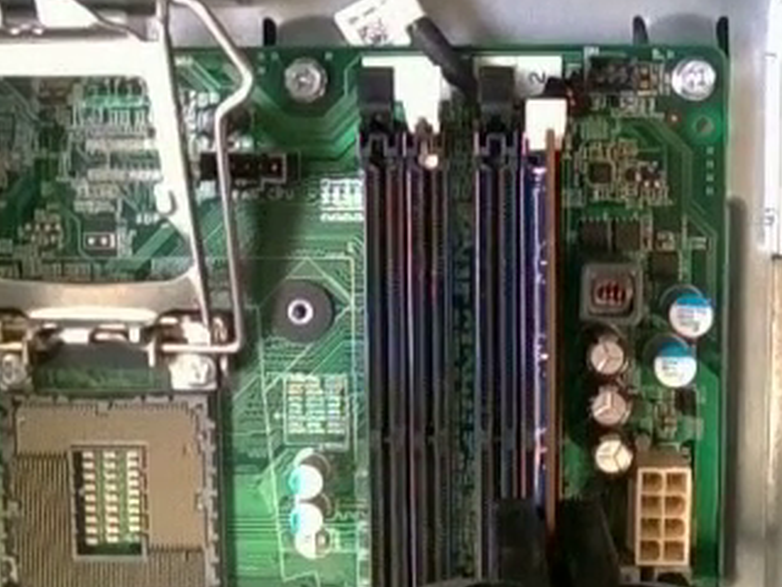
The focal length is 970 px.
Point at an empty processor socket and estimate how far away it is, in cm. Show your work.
Location: (118, 512)
Edges: (8, 501), (211, 501)
Apparent size = 211 - 8 = 203 px
Physical size ≈ 3.9 cm
Depth = focal length × physical size / apparent size = 970 × 3.9 / 203 = 18.6 cm
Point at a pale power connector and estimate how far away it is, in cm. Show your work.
Location: (661, 512)
Edges: (629, 511), (692, 511)
Apparent size = 692 - 629 = 63 px
Physical size ≈ 1.2 cm
Depth = focal length × physical size / apparent size = 970 × 1.2 / 63 = 18.5 cm
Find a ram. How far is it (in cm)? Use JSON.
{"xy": [546, 343], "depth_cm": 16.5}
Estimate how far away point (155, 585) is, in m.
0.188
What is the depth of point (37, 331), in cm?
17.8
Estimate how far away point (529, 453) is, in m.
0.168
